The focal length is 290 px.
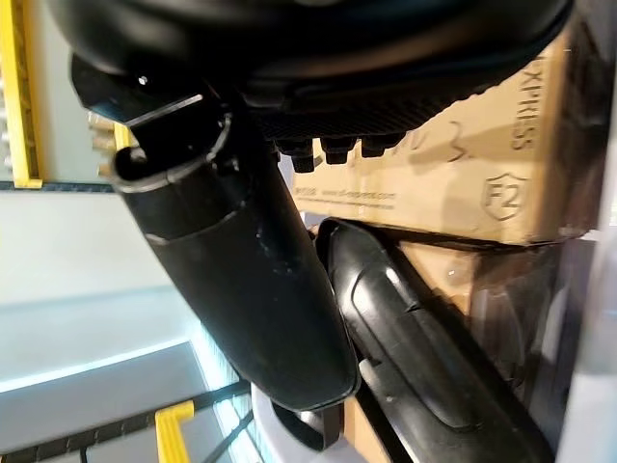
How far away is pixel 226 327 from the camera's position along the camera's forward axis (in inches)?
2.85

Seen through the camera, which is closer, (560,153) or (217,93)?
(217,93)

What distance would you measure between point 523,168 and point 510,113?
35 mm

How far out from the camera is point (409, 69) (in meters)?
0.052

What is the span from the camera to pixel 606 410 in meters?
0.152

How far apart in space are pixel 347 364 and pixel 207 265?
0.055 metres

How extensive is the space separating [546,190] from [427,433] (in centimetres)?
23.7

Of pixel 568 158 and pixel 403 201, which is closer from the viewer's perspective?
pixel 568 158

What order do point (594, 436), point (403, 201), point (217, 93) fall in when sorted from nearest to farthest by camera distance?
point (217, 93) < point (594, 436) < point (403, 201)

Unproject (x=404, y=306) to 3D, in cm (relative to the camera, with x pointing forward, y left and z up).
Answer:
(28.7, -9.6, -6.5)

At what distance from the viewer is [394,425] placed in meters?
0.295

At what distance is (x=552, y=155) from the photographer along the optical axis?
17.2cm

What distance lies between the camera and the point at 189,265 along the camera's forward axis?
6.3 cm

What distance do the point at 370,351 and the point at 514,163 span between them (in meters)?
0.227

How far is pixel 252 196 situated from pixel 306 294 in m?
0.030

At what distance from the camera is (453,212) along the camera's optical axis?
21.9 centimetres

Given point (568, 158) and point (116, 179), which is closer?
point (116, 179)

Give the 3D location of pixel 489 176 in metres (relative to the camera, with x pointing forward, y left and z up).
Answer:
(0.196, -0.123, 0.043)

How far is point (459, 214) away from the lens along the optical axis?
0.216m

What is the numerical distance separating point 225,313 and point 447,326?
0.251 metres

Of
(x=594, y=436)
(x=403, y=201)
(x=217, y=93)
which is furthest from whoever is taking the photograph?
(x=403, y=201)

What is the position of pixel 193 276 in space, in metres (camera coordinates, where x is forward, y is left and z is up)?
(0.064, 0.025, -0.008)

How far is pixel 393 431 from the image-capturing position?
0.988 ft
